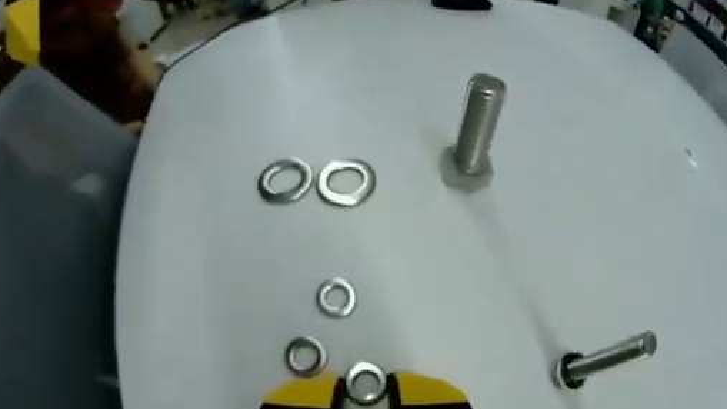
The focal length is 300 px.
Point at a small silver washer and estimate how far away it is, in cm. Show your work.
Pixel: (352, 199)
Edges: (317, 183), (374, 183)
Apparent span = 374 - 317 = 57 px
Physical span ≈ 3.4 cm
Distance = focal length · physical span / apparent span = 300 · 3.4 / 57 = 17.9 cm
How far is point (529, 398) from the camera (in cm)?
10.9
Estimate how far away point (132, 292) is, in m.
0.15
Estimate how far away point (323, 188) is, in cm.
17.7
